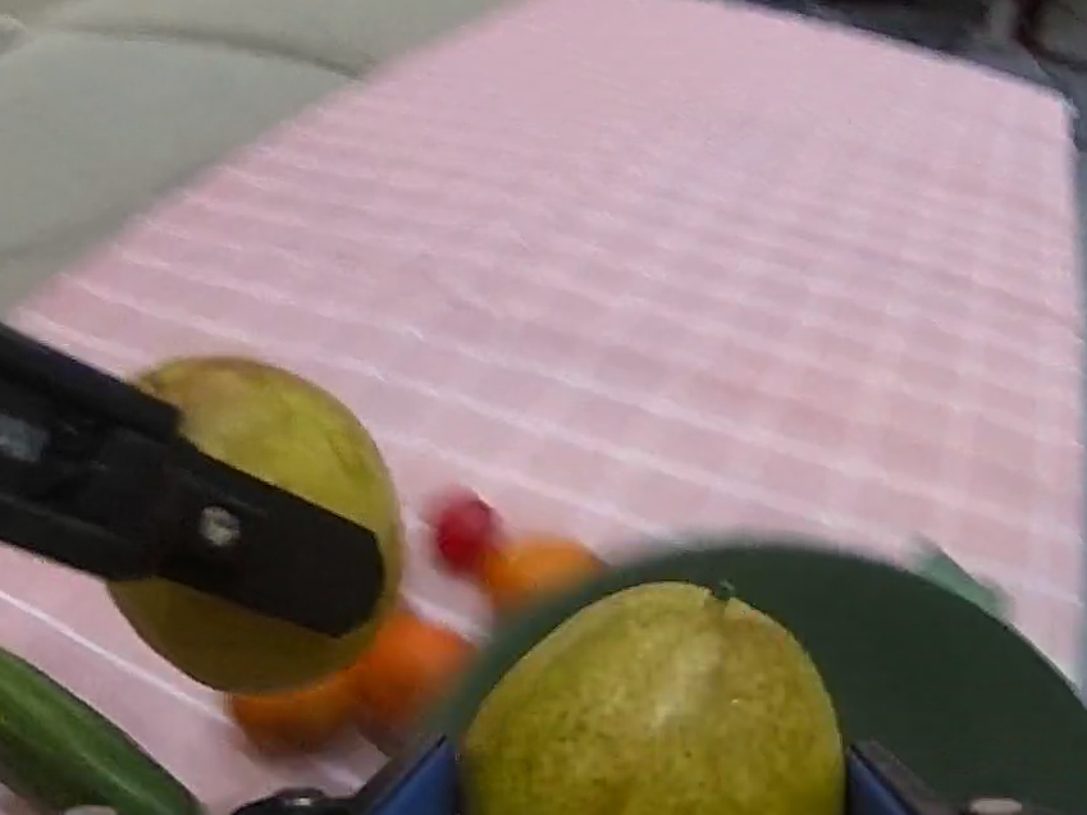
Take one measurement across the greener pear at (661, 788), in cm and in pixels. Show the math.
True span ≈ 5.2 cm
Edges: (460, 793), (846, 785)
Span in pixels = √((846 − 460)² + (793 − 785)²) = 386 px
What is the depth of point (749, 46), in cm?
90.1
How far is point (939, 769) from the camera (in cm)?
30.6
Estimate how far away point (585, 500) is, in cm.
42.0
